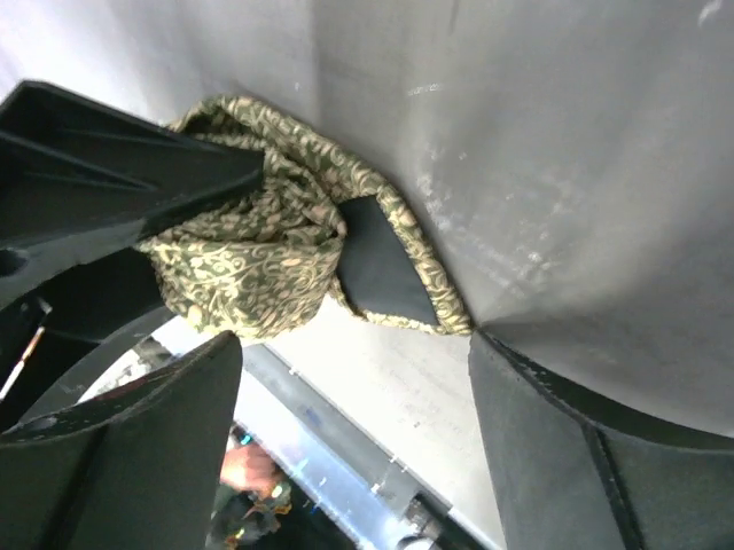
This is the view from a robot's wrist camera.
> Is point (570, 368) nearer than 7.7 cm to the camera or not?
No
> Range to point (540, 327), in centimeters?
12.5 cm
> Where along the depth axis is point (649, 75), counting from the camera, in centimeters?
7.0 cm
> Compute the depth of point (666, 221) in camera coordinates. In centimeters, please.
8.3 cm
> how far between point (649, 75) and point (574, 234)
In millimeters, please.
36 mm
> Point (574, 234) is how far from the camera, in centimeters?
9.8 cm
